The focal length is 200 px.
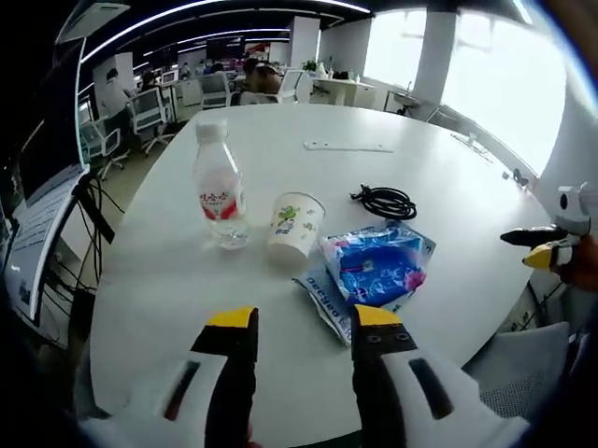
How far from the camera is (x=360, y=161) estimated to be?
483 millimetres

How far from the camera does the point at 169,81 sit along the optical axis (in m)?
1.99

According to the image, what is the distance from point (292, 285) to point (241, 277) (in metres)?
0.07

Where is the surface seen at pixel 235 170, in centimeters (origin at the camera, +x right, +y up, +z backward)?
(-7.4, 5.6, -19.6)

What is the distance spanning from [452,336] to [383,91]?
13.760ft

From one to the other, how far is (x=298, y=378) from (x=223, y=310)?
0.383 feet

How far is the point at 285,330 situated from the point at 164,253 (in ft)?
0.70

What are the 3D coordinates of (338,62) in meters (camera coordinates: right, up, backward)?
(0.954, 4.573, -4.178)

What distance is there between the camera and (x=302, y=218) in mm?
242

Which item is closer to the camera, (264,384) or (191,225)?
(264,384)

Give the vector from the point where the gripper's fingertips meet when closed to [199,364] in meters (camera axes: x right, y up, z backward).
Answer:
(-0.037, -0.003, 0.072)

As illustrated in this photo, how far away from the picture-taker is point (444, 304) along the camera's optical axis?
0.22 metres

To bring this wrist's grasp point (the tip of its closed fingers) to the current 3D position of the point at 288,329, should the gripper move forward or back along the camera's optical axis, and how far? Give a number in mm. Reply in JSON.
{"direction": "forward", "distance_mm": 75}

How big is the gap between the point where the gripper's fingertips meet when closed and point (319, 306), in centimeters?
8.8

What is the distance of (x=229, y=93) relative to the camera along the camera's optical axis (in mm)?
2052

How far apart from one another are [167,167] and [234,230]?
0.36 m

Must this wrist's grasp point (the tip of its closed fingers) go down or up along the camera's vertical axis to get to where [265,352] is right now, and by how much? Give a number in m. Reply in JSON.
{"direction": "down", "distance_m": 0.090}

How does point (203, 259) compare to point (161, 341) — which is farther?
point (203, 259)

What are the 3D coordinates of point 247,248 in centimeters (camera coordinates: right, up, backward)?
(-8.2, -3.7, -27.1)

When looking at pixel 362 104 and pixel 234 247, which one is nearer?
pixel 234 247

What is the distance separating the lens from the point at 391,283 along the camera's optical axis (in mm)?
225

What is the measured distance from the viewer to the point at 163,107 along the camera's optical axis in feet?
5.77

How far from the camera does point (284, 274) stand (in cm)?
24.8

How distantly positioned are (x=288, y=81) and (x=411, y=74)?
2.27m

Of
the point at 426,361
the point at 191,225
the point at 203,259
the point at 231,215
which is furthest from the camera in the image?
the point at 191,225

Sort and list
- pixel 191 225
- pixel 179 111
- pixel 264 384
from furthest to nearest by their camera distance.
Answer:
pixel 179 111 > pixel 191 225 > pixel 264 384

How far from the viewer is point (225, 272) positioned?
0.24m
